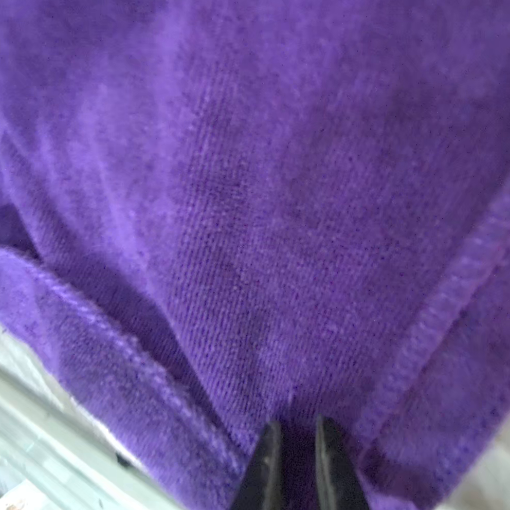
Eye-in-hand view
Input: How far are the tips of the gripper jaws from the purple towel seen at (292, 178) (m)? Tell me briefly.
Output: About 0.067 meters from the purple towel.
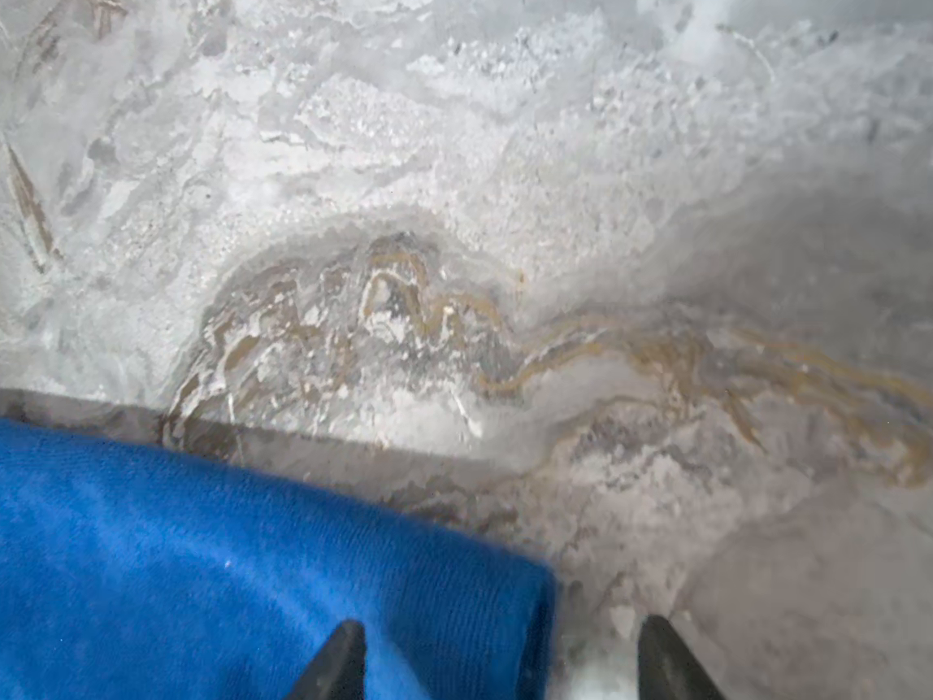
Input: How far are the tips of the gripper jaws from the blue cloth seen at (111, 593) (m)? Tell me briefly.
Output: About 0.129 meters from the blue cloth.
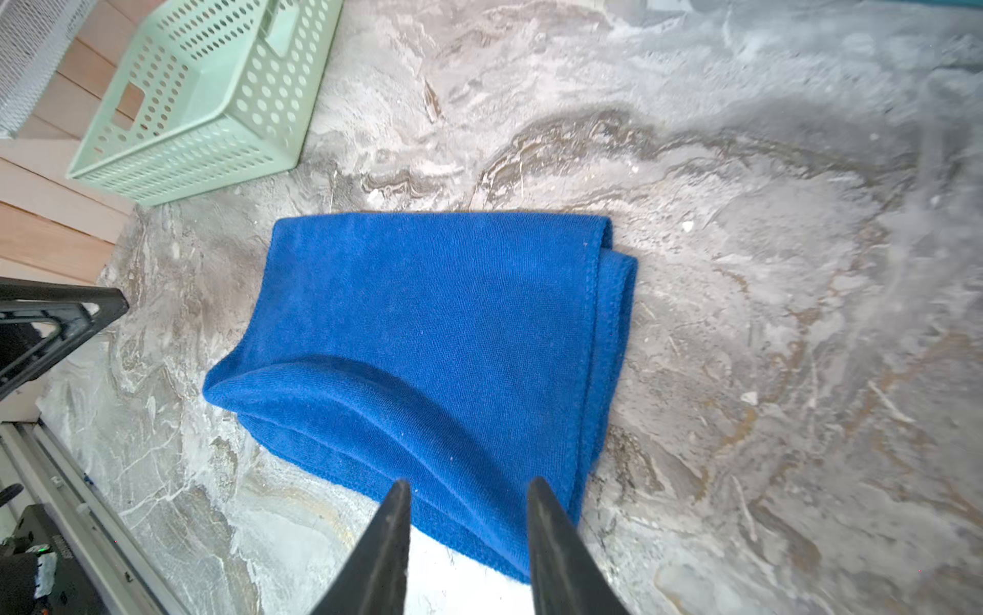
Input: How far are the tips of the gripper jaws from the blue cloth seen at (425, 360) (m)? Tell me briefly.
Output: About 0.132 meters from the blue cloth.
